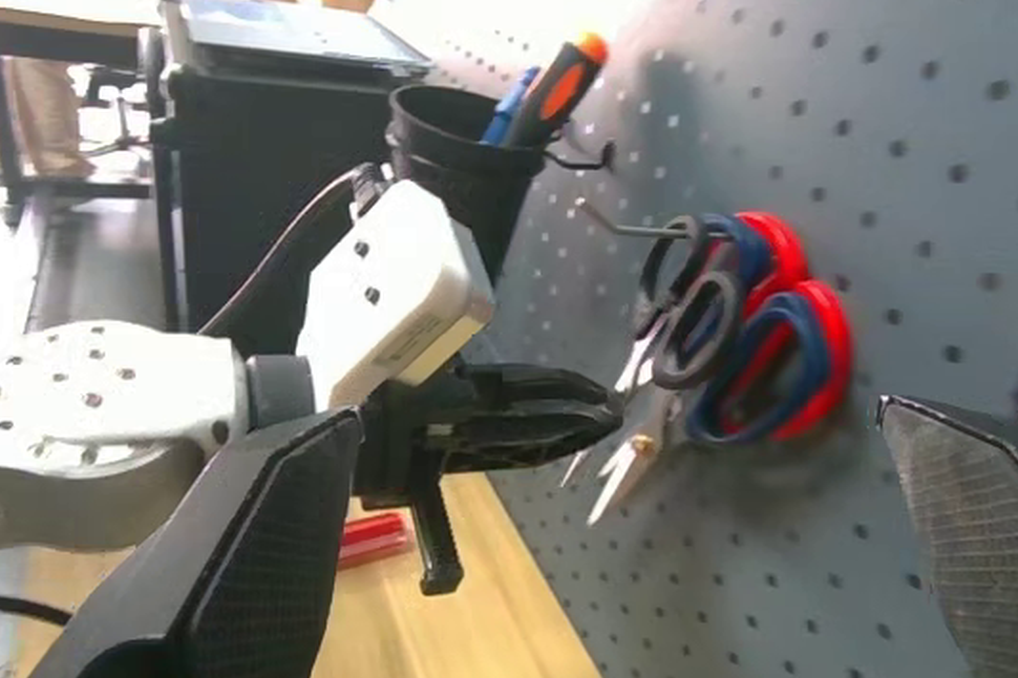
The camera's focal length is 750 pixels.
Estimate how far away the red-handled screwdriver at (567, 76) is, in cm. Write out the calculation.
Actual size ~ 6.3 cm
Edge pixels: (519, 145), (597, 34)
Apparent size = sqrt((597 - 519)**2 + (145 - 34)**2) = 136 px
Depth = focal length * actual size / apparent size = 750 * 6.3 / 136 = 34.7 cm
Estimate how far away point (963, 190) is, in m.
0.217
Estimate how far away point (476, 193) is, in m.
0.362
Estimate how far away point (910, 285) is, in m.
0.235
